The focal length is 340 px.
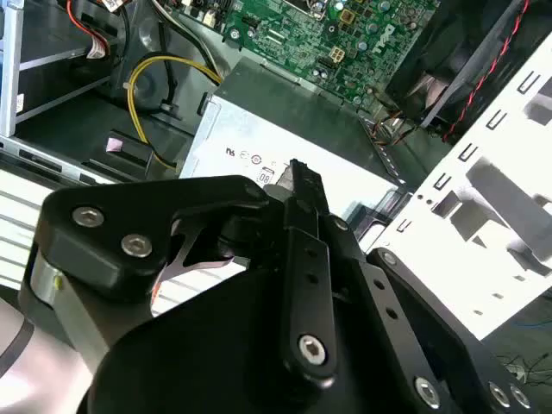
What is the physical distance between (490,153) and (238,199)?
1.182ft

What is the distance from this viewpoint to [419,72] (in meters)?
0.25

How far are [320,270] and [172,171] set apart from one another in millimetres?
239

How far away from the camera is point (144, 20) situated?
316mm

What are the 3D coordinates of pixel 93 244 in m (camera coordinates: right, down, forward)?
(-0.038, 0.008, 0.070)

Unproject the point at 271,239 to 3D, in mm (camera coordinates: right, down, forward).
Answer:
(-1, 12, 115)

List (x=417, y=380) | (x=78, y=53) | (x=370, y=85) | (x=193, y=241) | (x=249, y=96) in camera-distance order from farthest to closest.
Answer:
(x=370, y=85) → (x=78, y=53) → (x=249, y=96) → (x=193, y=241) → (x=417, y=380)

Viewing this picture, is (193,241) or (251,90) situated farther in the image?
(251,90)

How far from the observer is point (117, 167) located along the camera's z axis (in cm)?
22.8

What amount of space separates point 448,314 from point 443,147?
155 mm

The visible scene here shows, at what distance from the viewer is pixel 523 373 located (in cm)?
195.2

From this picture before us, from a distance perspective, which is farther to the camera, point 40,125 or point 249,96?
point 40,125

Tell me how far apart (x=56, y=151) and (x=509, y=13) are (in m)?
0.29

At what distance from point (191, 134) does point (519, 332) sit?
2101mm

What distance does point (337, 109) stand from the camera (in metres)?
0.34

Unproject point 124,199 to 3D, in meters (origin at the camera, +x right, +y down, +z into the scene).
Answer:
(-0.038, -0.001, 0.087)

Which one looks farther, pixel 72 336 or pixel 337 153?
pixel 337 153

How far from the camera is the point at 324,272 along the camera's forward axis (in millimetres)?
91

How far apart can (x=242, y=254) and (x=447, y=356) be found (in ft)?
0.22

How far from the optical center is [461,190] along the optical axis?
39.4 cm

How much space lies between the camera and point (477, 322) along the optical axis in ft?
1.71

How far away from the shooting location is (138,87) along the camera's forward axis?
13.77 inches

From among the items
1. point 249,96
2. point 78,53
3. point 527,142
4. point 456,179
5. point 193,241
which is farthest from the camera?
point 527,142
